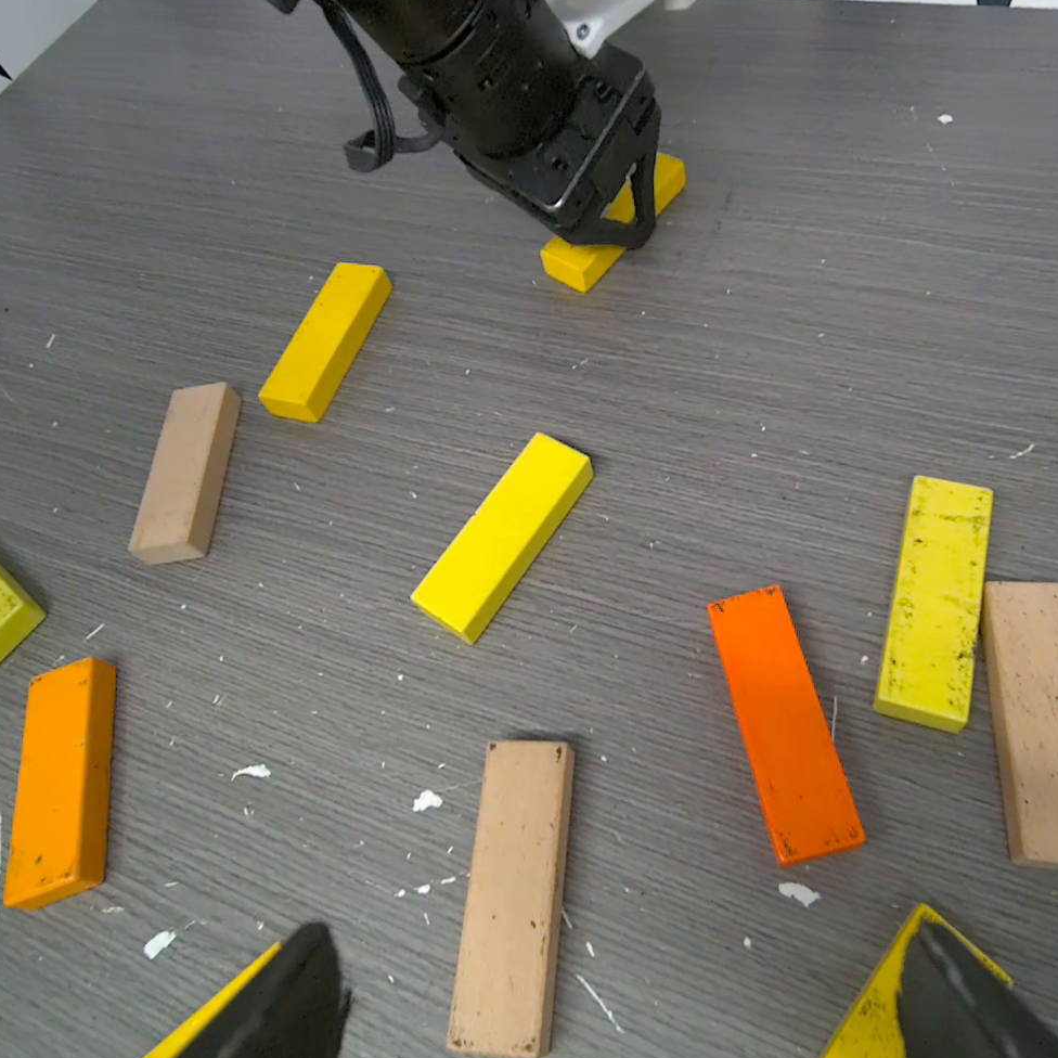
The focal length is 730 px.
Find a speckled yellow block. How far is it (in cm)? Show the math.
Location: (934, 614)
Edge pixels: (919, 723), (960, 484)
Size in the image = √((960 − 919)² + (723 − 484)²) = 242 px
True size ≈ 8.9 cm
Depth = focal length × true size ÷ size in the image = 730 × 8.9 ÷ 242 = 26.8 cm
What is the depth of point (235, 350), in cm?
40.9
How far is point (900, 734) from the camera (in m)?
0.255
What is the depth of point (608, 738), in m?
0.272
